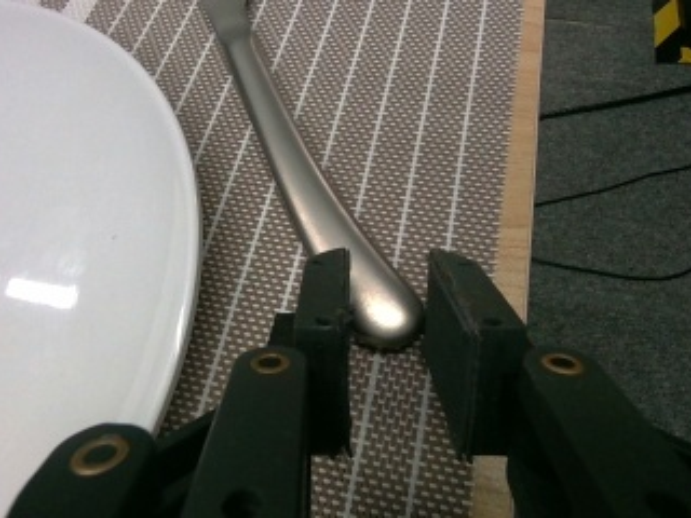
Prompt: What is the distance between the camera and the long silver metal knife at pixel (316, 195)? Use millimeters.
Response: I'd say 121 mm.

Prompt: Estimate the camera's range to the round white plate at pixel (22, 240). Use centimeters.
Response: The depth is 13 cm.

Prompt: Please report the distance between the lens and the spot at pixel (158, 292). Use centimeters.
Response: Somewhere near 11 cm.

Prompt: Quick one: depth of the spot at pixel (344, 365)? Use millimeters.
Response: About 76 mm from the camera.

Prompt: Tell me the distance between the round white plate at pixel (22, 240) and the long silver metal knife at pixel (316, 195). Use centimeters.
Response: About 8 cm.

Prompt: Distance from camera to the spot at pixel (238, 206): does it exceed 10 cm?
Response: Yes.

